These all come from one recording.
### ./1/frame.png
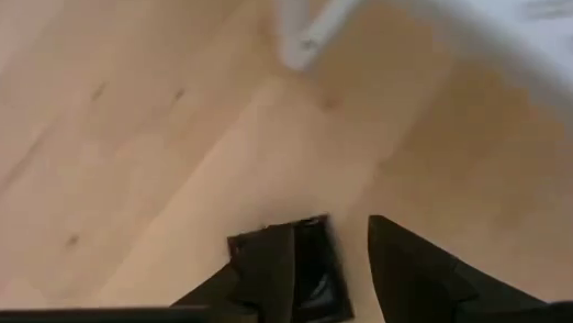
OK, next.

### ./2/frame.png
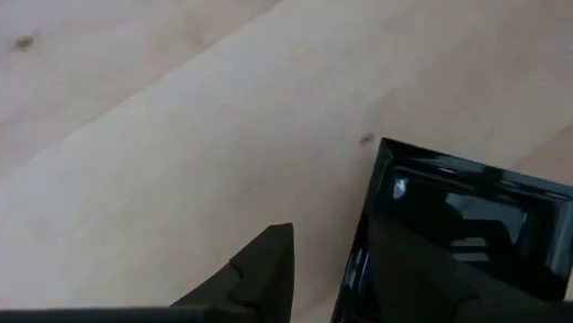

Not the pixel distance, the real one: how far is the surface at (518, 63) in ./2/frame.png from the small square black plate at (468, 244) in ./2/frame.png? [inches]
2.8 inches
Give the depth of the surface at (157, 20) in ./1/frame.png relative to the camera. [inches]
9.6 inches
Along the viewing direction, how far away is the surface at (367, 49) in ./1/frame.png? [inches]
9.4 inches
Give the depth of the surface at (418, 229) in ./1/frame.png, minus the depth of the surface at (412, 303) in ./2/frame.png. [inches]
5.9 inches
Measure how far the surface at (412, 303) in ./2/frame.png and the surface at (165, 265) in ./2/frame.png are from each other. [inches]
3.1 inches
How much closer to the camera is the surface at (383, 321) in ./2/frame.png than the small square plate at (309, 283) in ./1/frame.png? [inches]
3.9 inches
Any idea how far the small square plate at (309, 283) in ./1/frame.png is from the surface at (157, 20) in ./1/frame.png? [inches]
7.8 inches
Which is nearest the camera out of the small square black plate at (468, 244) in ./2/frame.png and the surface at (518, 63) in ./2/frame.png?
The small square black plate at (468, 244) in ./2/frame.png
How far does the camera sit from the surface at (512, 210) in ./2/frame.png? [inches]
4.1 inches
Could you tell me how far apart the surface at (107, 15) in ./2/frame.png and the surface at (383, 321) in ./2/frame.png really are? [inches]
5.2 inches
